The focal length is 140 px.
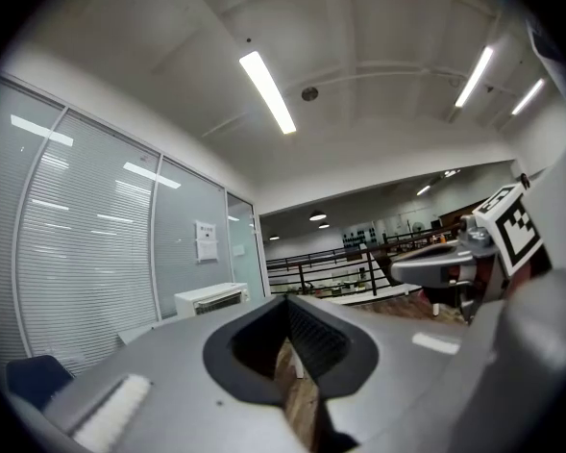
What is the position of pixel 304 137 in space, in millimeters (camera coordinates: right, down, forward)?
(463, -1933, 2801)

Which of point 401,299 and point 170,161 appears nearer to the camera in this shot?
point 170,161

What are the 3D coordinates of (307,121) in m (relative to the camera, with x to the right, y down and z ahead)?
(0.499, -2.058, 2.439)

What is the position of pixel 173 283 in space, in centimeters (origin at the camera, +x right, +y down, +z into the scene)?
(-101.5, 53.2, 109.3)

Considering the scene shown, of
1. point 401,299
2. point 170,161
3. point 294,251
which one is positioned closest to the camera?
point 170,161

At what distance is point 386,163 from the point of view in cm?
226.8

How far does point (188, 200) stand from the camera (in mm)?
1465

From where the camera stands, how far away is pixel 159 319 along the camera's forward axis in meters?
0.838

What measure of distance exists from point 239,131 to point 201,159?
1125mm

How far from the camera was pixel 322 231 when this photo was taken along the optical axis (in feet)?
14.753

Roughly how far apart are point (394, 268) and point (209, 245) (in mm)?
1822

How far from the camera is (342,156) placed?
8.553 feet

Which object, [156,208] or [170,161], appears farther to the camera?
[170,161]

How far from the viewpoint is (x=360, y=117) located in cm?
243.4

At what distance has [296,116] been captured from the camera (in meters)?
2.298

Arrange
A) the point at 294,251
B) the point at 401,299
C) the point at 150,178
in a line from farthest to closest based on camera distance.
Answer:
the point at 294,251
the point at 401,299
the point at 150,178

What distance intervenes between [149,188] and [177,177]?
38.3 centimetres

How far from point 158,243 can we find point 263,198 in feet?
7.694

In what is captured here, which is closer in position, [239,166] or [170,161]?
[170,161]

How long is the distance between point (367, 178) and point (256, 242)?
2484 mm

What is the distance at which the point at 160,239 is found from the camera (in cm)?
107.3

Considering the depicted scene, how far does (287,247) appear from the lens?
15.690ft

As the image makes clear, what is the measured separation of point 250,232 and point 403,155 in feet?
11.079
